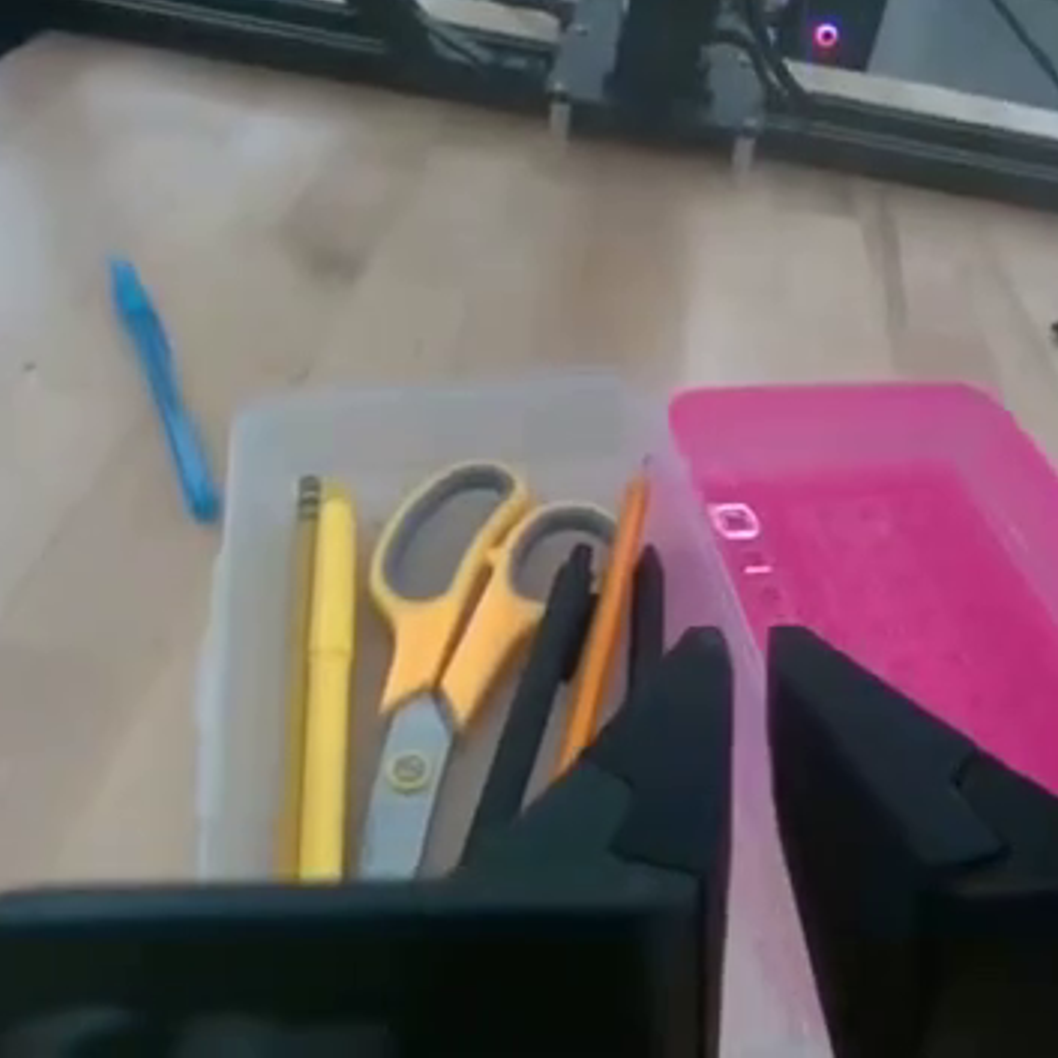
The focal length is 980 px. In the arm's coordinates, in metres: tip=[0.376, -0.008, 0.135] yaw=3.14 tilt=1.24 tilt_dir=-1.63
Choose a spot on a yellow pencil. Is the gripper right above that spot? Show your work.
Yellow pencil: at (325, 684)
Going straight down, the gripper lands: below the picture
Gap right in the picture ≈ -0.077 m
Gap up in the picture ≈ 0.092 m
Picture right, in the arm's axes = (cos(yaw), sin(yaw)) = (cos(3.14), sin(3.14)) = (-1.000, 0.002)
Picture up, in the arm's axes = (-sin(yaw), cos(yaw)) = (-0.002, -1.000)
Move = gap right × picture right + gap up × picture up = -0.077 × (-1.000, 0.002) + 0.092 × (-0.002, -1.000) = (0.077, -0.092) m
Target = tip + move = (0.376, -0.008) + (0.077, -0.092) = (0.453, -0.100) m
Length of the move = √(0.077² + (-0.092)²) = 0.120 m
Lined up (within 0.02 m)? 0.120 ≥ 0.02, so no
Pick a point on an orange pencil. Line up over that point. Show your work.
Orange pencil: at (603, 627)
Going straight down, the gripper lands: below the picture
Gap right in the picture ≈ -0.007 m
Gap up in the picture ≈ 0.120 m
Picture right, in the arm's axes = (cos(yaw), sin(yaw)) = (cos(3.14), sin(3.14)) = (-1.000, 0.002)
Picture up, in the arm's axes = (-sin(yaw), cos(yaw)) = (-0.002, -1.000)
Move = gap right × picture right + gap up × picture up = -0.007 × (-1.000, 0.002) + 0.120 × (-0.002, -1.000) = (0.007, -0.120) m
Target = tip + move = (0.376, -0.008) + (0.007, -0.120) = (0.383, -0.128) m
Length of the move = √(0.007² + (-0.120)²) = 0.120 m
Lined up to begin with (within 0.02 m)? 0.120 ≥ 0.02, so no
